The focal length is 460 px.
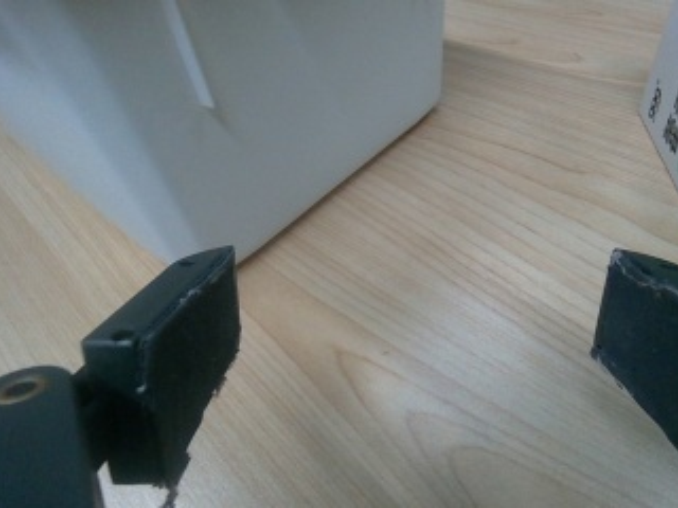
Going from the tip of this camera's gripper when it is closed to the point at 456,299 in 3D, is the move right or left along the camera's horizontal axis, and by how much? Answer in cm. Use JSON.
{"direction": "right", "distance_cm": 2.4}

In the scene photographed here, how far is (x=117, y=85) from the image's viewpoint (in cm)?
12.0

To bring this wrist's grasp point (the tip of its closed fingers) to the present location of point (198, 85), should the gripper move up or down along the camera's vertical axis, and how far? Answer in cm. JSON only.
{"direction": "up", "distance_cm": 5.4}

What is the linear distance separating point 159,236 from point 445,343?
103 mm

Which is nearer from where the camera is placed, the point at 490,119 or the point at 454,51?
the point at 490,119

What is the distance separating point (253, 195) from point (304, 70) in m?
0.05

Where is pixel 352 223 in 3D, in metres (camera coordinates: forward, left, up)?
(0.192, -0.006, 0.013)

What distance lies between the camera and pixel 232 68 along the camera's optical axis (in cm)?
13.9

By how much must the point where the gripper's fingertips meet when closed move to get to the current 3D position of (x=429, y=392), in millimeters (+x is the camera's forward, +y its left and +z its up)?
(26, -10, -36)

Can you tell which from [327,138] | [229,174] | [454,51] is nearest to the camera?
[229,174]

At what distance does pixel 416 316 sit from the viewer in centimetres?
15.7

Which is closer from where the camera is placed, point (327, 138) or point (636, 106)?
point (327, 138)

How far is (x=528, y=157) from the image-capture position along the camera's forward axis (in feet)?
0.67

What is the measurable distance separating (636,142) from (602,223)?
58 millimetres

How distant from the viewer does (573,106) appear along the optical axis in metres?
0.22

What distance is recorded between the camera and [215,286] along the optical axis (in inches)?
3.38

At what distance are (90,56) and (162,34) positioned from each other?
1.8 centimetres

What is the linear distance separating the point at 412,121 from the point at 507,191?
0.06 metres

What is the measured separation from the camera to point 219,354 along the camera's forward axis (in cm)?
8.8

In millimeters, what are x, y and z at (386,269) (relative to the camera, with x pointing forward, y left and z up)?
(172, -18, -6)

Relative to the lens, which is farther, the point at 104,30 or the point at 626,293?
the point at 104,30

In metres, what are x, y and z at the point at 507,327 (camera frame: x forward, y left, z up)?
(0.148, -0.056, -0.024)

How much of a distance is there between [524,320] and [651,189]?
0.09 metres

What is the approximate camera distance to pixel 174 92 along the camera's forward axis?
0.13m

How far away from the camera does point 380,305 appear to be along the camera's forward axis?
0.16m

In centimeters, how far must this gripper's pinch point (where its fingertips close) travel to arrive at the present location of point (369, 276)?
6.0

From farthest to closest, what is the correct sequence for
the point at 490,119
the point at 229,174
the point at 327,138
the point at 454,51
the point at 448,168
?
the point at 454,51, the point at 490,119, the point at 448,168, the point at 327,138, the point at 229,174
